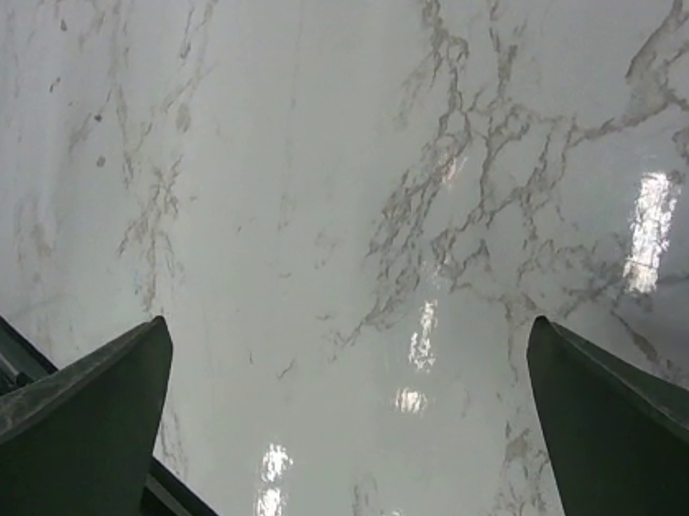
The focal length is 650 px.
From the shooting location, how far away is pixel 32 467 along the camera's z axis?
8.8 cm

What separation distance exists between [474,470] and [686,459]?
0.108m

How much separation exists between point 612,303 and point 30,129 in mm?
421

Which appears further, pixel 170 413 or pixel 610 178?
pixel 170 413

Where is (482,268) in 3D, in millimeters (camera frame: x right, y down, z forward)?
(38, 3, 177)

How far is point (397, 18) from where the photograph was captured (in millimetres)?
198

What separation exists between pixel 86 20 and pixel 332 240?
24.7 centimetres

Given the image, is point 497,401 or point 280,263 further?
point 280,263

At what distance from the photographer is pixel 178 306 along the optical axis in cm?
30.1

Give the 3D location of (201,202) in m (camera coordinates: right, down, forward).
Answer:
(-0.063, -0.024, 0.284)

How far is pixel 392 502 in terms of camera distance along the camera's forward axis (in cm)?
20.5

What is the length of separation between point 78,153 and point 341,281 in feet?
0.784

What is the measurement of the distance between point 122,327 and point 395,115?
0.216 metres

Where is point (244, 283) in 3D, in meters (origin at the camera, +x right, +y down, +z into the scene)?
(-0.041, 0.010, 0.262)

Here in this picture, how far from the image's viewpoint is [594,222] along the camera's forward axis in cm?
15.3

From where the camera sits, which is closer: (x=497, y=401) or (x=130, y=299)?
(x=497, y=401)

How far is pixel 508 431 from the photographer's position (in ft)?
0.566

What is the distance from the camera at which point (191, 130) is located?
0.288m

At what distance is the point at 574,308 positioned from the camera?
0.158m

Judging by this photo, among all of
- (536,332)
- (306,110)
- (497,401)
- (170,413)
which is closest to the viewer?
(536,332)

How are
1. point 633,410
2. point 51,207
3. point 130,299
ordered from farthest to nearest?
1. point 51,207
2. point 130,299
3. point 633,410

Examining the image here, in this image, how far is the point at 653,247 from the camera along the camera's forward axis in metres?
0.143

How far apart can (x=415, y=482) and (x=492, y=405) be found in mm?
40
